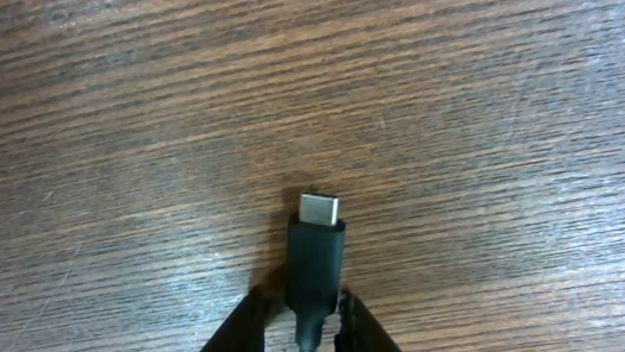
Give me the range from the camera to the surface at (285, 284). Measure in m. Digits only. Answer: 0.095
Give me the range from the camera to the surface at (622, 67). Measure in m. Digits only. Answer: 0.077
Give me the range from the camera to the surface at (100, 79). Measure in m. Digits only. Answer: 0.078
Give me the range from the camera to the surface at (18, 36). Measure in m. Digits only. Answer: 0.075
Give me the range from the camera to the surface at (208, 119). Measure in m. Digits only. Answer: 0.081
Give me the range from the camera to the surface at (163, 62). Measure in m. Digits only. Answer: 0.077
